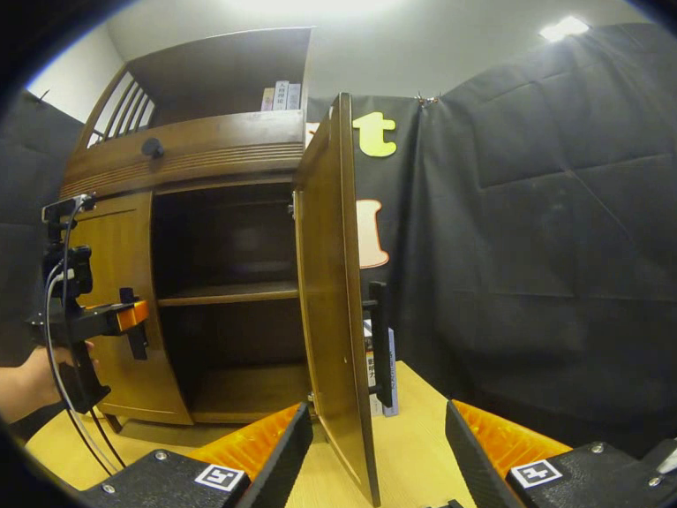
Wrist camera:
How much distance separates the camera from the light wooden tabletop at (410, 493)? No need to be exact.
Roughly 30 cm.

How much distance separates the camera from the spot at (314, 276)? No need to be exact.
Roughly 35 cm.

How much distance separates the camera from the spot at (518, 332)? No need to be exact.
Roughly 65 cm.

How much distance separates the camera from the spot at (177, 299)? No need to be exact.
Roughly 45 cm.

